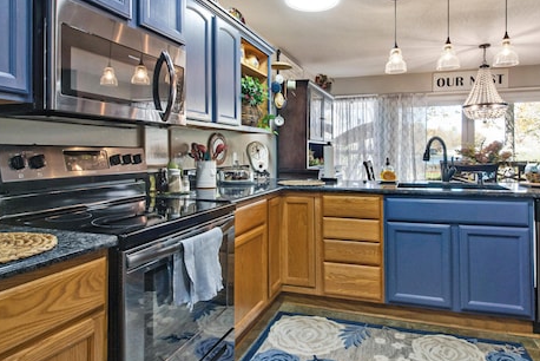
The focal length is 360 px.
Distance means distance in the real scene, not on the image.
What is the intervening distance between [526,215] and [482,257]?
369 millimetres

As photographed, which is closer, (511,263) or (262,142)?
(511,263)

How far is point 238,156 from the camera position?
126 inches

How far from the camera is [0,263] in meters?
0.87

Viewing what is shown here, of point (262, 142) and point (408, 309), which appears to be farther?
point (262, 142)

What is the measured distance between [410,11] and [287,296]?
8.31ft

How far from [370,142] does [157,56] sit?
14.3 feet

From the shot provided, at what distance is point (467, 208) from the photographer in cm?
217

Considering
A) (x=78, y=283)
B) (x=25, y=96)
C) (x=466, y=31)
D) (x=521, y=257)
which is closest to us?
(x=78, y=283)

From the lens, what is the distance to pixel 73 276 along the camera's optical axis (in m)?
1.01

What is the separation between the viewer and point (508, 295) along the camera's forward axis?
6.90 feet

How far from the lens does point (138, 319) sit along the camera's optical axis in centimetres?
121

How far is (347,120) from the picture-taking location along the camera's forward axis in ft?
18.2

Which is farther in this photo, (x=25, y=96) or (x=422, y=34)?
(x=422, y=34)

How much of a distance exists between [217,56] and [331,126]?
9.33ft

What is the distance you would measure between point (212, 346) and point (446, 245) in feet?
5.02

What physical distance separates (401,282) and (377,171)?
10.8ft

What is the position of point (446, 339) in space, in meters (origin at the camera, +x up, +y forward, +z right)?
(-0.95, 2.12, 1.07)

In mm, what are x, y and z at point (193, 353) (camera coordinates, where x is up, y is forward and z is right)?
(-685, 1520, -294)

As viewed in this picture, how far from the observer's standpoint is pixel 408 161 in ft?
17.1

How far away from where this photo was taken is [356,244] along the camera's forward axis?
2.47 m

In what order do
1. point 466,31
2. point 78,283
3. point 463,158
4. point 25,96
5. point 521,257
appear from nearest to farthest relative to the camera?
point 78,283
point 25,96
point 521,257
point 466,31
point 463,158

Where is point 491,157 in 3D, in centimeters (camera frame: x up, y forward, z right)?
(25, 366, 242)
